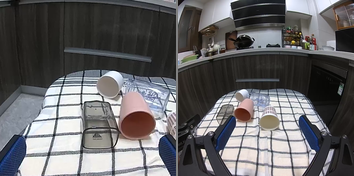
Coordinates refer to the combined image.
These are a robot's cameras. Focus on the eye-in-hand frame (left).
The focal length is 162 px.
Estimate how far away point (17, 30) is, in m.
1.041
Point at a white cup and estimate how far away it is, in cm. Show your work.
Location: (110, 84)
Edges: (100, 94), (120, 74)
Size in pixels = sqrt((120 - 100)^2 + (94 - 74)^2) = 28 px
True size: about 8.3 cm
Depth = focal length * true size / size in pixels = 162 * 8.3 / 28 = 48.0 cm
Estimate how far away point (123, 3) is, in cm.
86.7
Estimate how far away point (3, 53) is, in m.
0.960
